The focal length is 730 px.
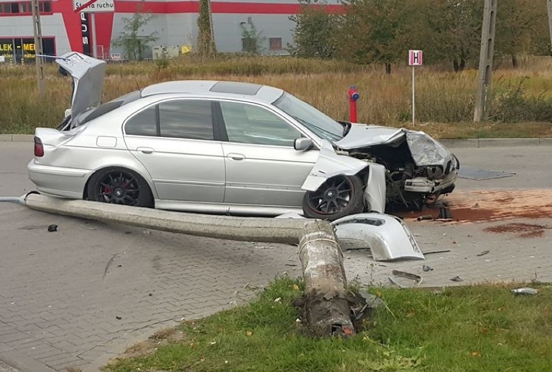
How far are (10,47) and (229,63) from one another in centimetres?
3124

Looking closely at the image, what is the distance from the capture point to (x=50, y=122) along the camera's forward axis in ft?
61.8

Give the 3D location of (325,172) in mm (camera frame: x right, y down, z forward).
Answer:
(567, -156, 8398)

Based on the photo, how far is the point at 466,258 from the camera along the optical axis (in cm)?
740

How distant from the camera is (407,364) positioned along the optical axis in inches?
180

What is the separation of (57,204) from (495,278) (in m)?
5.53

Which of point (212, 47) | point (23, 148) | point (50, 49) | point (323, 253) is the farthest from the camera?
point (50, 49)

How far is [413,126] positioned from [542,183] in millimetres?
6438

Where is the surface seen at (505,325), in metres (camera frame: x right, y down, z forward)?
(1.63, 0.99, 5.22)

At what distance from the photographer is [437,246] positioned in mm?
7930

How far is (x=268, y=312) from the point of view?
5598mm

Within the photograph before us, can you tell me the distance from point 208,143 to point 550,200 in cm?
485

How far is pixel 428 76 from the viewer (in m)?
24.8

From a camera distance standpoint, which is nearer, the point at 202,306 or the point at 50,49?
the point at 202,306

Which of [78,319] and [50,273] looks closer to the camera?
[78,319]

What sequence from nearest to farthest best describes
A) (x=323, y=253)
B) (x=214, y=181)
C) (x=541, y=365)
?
(x=541, y=365) → (x=323, y=253) → (x=214, y=181)

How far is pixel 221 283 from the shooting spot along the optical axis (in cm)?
684

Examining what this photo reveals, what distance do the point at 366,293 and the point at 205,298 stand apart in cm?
152

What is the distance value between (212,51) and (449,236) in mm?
44074

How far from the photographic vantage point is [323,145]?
28.4 feet

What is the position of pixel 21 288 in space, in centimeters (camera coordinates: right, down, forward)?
(-237, 95, 683)

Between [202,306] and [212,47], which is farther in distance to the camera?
[212,47]

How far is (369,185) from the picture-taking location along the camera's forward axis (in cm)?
841
